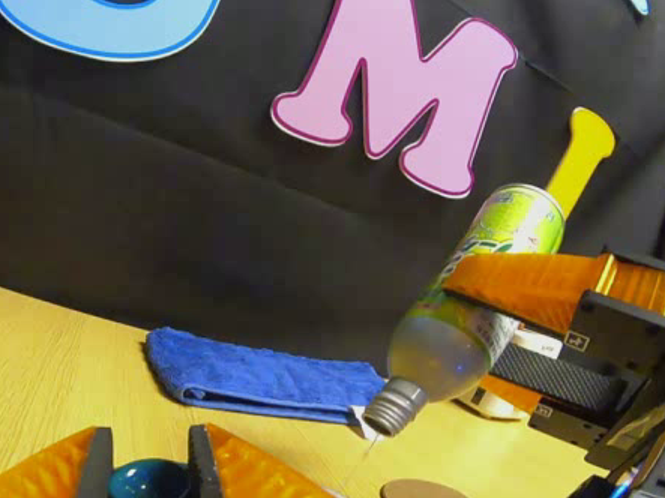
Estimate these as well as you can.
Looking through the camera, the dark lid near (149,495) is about 10.4 cm away.
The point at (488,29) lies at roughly 74.9 cm from the camera.
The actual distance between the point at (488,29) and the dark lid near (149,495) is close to 88.1 cm.
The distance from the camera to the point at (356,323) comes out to 78.4 cm.
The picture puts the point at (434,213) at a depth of 78.2 cm.
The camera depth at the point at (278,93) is 62.4 cm.
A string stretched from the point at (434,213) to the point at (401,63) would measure 26.8 cm.
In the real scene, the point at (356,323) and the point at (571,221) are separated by 52.5 cm, point to point.
